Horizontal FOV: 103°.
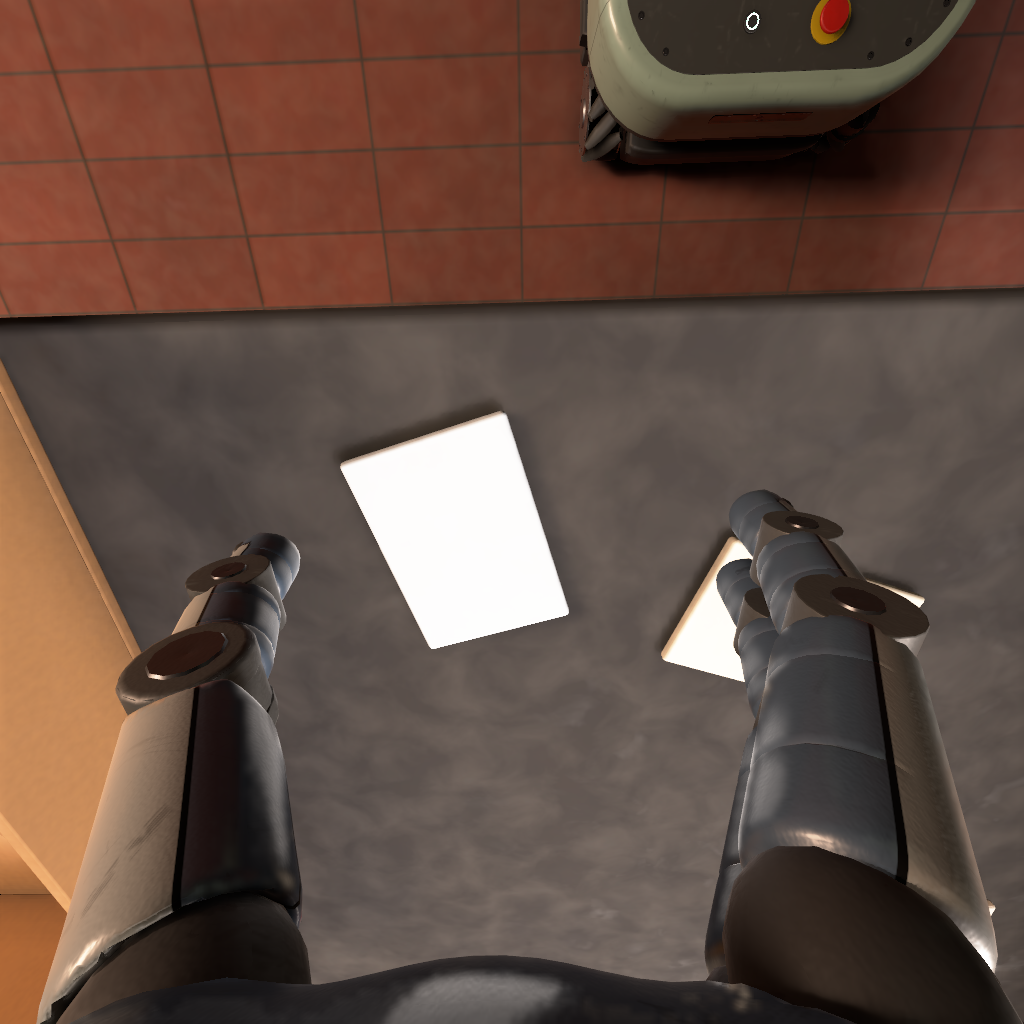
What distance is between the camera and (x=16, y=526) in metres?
0.222

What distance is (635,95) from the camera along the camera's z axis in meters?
0.566

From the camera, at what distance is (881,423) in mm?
227

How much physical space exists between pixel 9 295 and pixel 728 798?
1.545 m

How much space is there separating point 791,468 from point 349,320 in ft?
0.848

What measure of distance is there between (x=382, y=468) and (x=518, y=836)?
36.3 centimetres

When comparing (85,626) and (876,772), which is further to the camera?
(85,626)

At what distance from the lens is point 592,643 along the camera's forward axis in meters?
0.288

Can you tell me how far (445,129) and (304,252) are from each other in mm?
362

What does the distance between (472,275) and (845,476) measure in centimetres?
82.6

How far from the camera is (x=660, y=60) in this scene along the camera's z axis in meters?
0.532

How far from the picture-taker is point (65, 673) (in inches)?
9.60

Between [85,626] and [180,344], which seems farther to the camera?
[85,626]

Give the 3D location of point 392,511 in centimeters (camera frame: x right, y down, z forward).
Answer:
(-7.1, 0.0, 24.1)

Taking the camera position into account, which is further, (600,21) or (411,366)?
(600,21)

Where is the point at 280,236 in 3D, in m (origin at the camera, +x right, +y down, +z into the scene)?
(-0.471, -0.561, 0.831)

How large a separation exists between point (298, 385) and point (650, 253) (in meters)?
0.867

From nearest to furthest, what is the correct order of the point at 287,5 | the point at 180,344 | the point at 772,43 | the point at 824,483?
the point at 180,344 < the point at 824,483 < the point at 772,43 < the point at 287,5

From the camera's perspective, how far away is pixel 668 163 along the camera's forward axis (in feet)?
2.459

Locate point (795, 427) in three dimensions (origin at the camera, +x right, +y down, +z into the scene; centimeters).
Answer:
(15.9, -4.7, 22.8)

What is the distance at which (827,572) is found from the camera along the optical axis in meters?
0.076

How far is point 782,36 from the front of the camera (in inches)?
20.55

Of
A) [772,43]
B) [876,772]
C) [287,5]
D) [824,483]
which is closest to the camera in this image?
[876,772]
